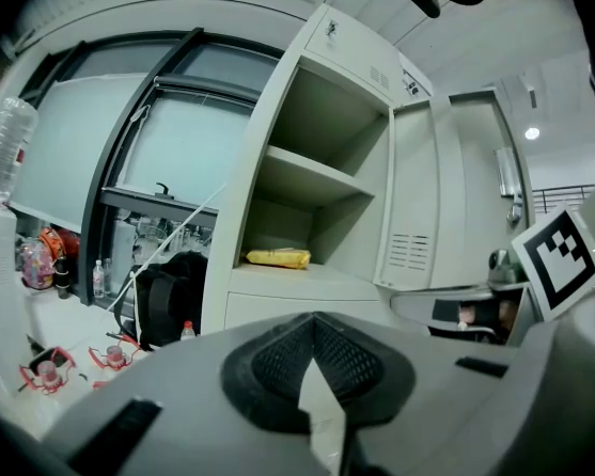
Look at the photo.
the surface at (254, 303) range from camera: 20.4 centimetres
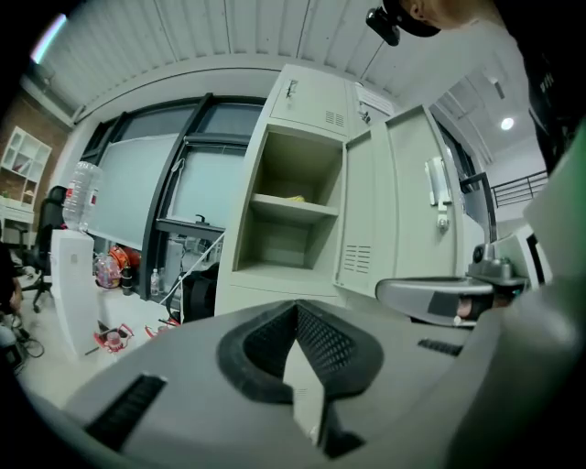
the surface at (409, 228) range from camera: 20.1 centimetres
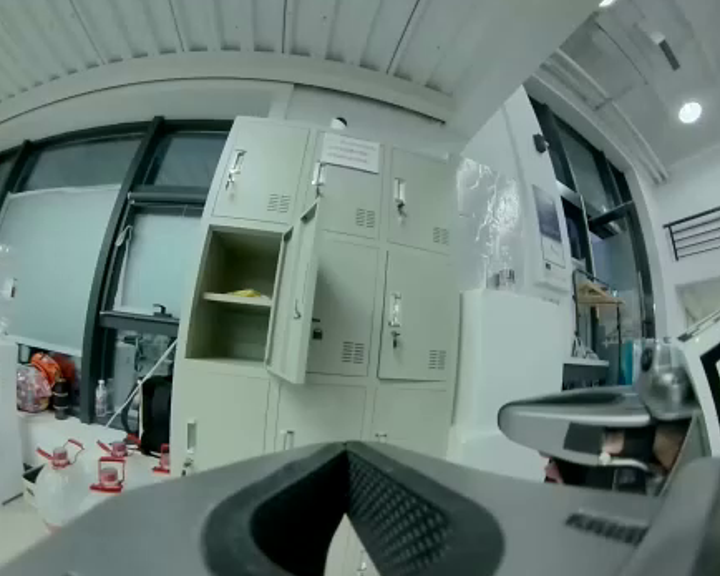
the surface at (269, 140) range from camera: 83.1 centimetres
